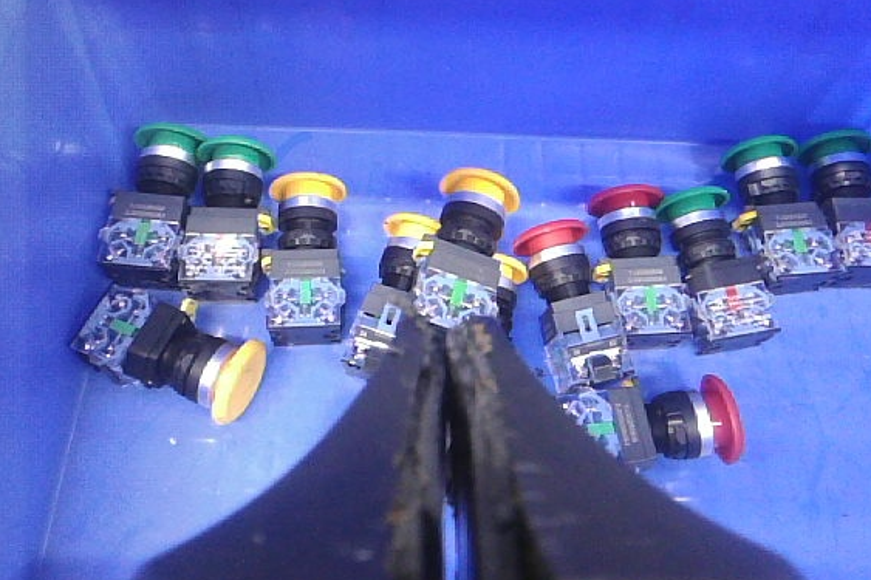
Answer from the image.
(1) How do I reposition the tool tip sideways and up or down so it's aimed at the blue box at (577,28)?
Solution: Right: 6.6 cm / up: 2.2 cm
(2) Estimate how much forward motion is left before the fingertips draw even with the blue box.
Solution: 26.0 cm
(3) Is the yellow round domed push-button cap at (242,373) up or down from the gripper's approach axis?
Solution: Down
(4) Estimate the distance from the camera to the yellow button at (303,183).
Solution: 37.0 cm
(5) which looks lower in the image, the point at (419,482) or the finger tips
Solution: The point at (419,482)
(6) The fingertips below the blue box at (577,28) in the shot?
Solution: Yes
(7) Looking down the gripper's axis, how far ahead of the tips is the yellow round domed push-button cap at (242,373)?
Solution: 18.5 cm
